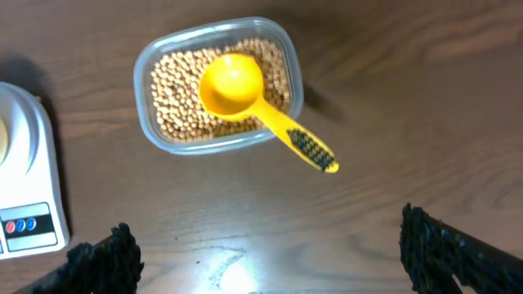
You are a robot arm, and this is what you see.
From the tips of the fingers, how far is it to the yellow scoop?
7.3 inches
does the tool need to go right to center on the scale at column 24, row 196
(Y/N)
N
By how much should the gripper move forward to bring its tips level with the scale?
7.4 inches
